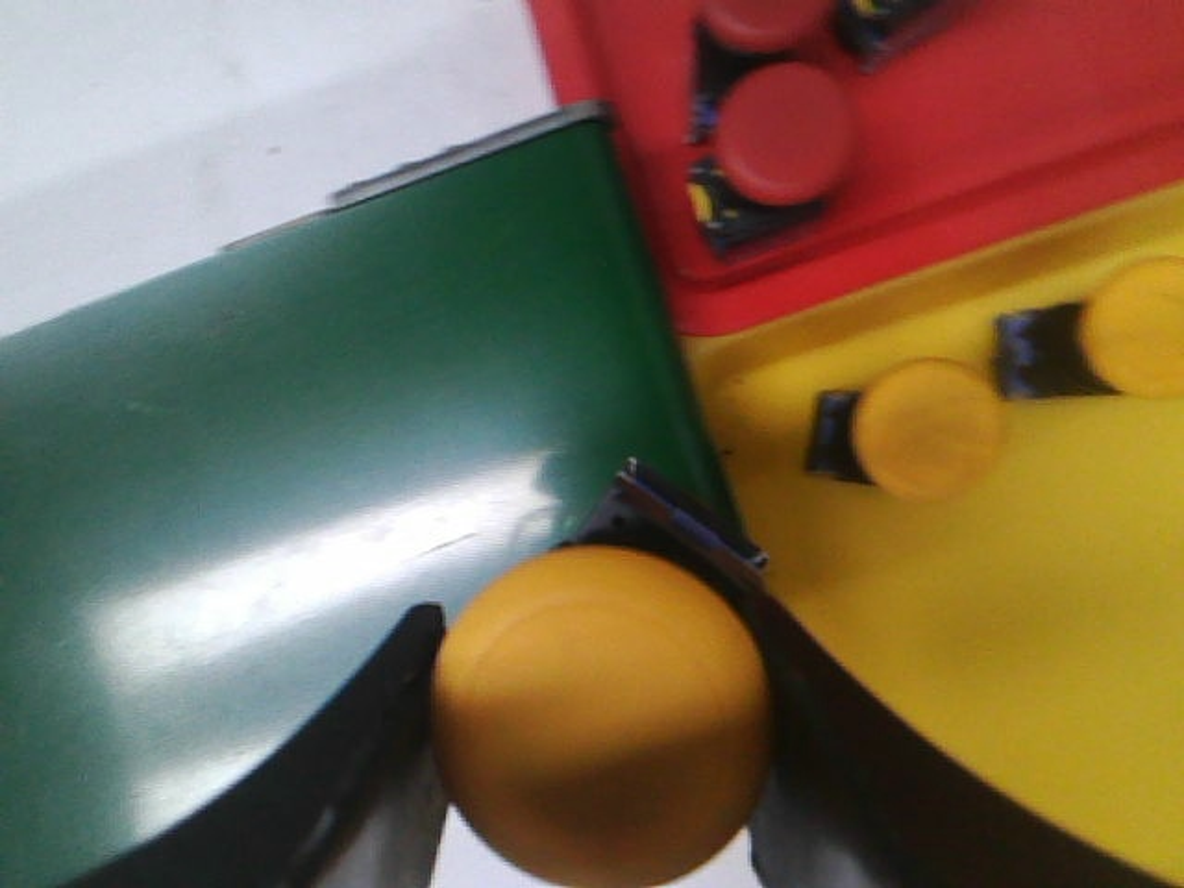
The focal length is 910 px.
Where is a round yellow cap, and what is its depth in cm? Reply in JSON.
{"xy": [602, 711], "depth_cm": 9.4}
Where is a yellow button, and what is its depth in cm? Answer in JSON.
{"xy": [927, 433], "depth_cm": 23.5}
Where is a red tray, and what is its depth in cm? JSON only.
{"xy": [1038, 111], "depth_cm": 31.5}
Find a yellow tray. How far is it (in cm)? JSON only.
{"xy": [1009, 615], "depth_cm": 30.6}
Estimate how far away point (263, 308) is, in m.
0.251
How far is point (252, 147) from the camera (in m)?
0.328
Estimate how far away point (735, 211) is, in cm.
27.4
